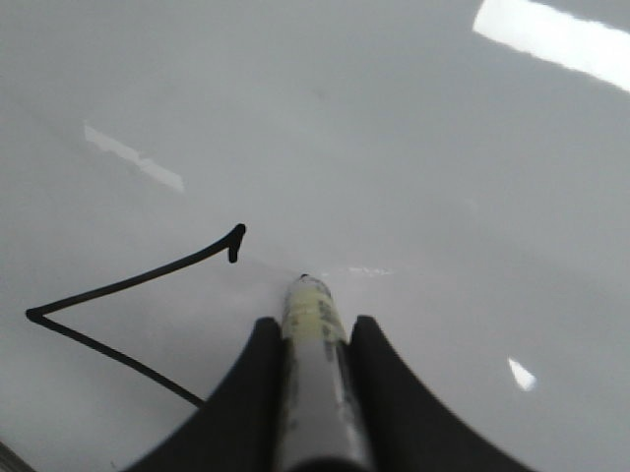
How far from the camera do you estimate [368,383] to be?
0.086 metres

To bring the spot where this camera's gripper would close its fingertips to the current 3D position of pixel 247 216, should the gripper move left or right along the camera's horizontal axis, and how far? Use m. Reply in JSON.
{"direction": "left", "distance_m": 0.029}

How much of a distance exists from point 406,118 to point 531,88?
0.042m

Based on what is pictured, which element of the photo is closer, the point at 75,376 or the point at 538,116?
the point at 538,116

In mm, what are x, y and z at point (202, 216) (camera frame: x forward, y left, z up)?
(195, 47, 4)

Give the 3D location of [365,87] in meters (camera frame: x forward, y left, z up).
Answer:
(0.178, -0.017, 0.051)

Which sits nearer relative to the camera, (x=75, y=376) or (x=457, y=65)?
(x=457, y=65)

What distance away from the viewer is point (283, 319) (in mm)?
126

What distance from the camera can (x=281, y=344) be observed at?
0.331 ft

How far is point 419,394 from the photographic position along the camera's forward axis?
0.270ft

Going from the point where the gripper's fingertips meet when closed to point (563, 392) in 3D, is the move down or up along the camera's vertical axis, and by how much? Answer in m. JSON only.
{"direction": "down", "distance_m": 0.025}

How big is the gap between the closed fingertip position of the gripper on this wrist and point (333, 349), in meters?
0.021

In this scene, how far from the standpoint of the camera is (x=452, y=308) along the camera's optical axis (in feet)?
0.569

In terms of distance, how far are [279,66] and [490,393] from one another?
143 millimetres

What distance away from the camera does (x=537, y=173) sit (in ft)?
0.543

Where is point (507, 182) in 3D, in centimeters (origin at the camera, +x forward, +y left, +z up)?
(16.8, -6.5, 1.5)

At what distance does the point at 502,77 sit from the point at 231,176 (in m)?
0.106

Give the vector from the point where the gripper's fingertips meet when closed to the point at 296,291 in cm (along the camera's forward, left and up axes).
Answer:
(4.7, 0.8, 0.9)

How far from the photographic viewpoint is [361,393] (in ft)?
0.287

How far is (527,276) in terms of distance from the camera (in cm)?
16.7

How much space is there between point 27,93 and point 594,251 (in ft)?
0.767

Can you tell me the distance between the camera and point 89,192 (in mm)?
206

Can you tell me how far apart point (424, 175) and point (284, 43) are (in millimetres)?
73

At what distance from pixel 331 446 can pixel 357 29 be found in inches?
5.97
